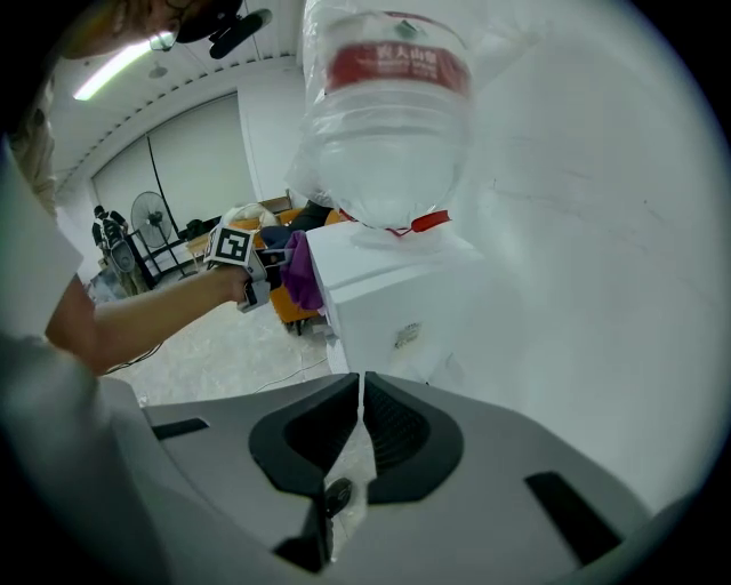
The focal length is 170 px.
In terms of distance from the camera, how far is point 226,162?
1.88 meters

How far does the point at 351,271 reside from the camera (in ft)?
0.76

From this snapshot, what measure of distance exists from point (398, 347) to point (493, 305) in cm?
26.2

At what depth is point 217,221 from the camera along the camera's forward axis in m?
2.33

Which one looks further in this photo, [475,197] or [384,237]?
[475,197]

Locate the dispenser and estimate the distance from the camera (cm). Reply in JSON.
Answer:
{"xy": [394, 307], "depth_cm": 23.8}

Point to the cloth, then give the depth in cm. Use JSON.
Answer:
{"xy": [299, 264], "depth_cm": 36.3}

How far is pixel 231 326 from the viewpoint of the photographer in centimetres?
124.7

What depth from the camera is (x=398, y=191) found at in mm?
203

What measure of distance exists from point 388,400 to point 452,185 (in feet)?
0.86

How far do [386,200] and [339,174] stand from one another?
2.86 inches

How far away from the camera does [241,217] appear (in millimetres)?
1866

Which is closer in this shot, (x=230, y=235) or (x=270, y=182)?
(x=230, y=235)

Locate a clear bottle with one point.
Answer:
[390,109]

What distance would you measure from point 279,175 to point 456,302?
3038mm

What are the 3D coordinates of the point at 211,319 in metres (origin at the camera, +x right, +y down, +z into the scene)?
(-1.478, 0.267, 1.314)

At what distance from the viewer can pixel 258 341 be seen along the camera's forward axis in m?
1.14

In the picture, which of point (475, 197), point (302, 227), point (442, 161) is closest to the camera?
point (442, 161)

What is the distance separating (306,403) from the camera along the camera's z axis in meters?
0.07

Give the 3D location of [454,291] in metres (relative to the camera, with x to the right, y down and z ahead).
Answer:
(0.152, 0.001, 0.282)
